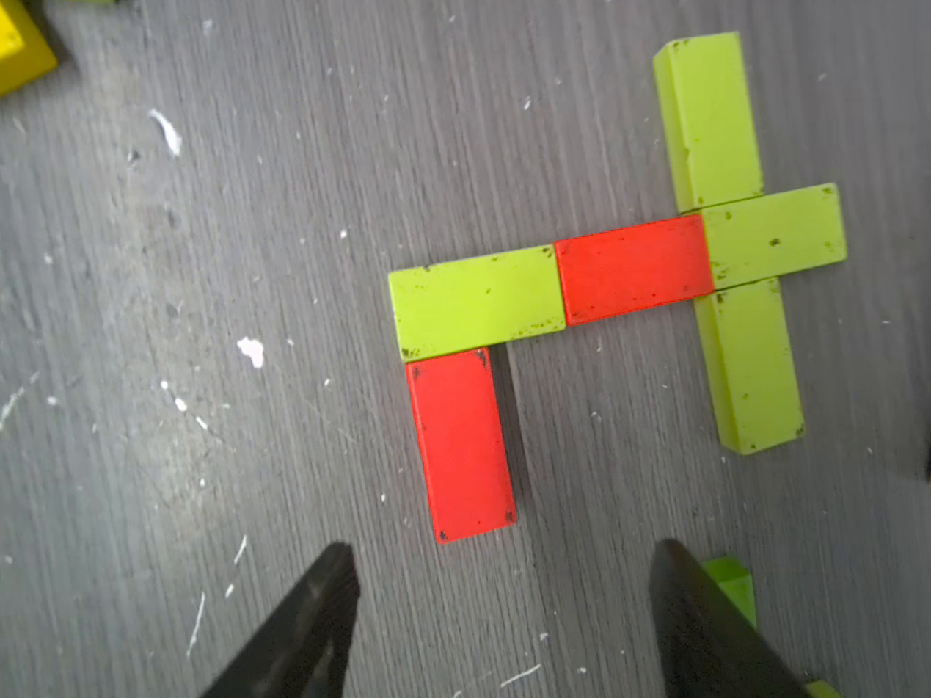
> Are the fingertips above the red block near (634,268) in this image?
no
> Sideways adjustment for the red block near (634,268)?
right by 4.3 centimeters
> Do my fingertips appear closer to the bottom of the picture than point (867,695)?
no
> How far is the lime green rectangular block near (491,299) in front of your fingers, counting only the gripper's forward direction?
8.8 centimeters
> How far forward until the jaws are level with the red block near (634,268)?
10.0 centimeters
